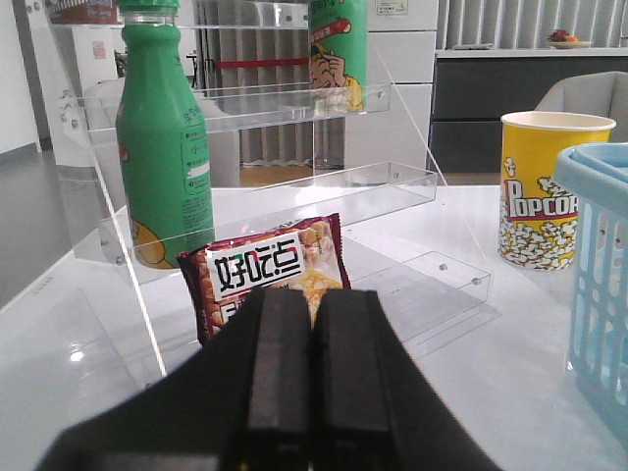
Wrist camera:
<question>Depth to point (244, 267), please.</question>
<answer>Approximately 35.9cm.</answer>
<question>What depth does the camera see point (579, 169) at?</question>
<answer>Approximately 32.5cm.</answer>
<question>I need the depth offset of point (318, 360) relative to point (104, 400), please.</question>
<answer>Approximately -29.8cm.</answer>
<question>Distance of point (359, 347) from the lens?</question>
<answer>Approximately 8.9cm.</answer>
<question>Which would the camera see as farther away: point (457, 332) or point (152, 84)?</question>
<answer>Point (457, 332).</answer>
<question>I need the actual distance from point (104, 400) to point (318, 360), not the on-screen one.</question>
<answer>Approximately 36.3cm.</answer>
